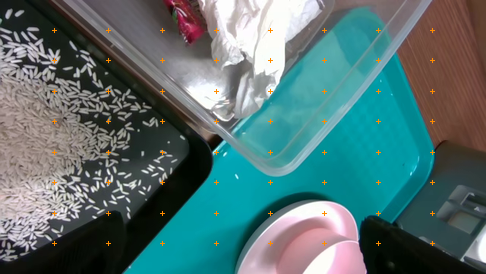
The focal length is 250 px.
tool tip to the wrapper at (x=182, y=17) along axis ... 10.5 cm
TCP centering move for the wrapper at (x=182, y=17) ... Left: 3.8 cm / up: 7.2 cm
